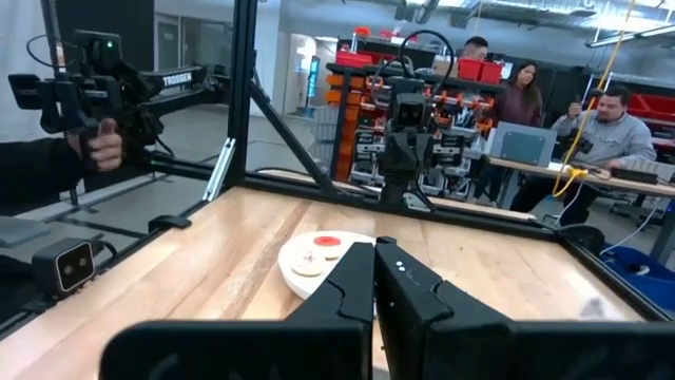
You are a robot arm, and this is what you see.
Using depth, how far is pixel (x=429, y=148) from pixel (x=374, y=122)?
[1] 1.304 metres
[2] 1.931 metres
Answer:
2
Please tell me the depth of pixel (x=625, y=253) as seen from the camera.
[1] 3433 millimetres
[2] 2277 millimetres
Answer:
2
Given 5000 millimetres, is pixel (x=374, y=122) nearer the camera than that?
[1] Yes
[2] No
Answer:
1
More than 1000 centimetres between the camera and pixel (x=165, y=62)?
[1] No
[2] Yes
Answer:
1
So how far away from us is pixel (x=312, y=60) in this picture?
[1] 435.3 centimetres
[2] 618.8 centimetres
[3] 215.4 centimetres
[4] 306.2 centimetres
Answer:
1
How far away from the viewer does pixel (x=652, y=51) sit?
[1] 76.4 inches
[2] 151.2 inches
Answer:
2
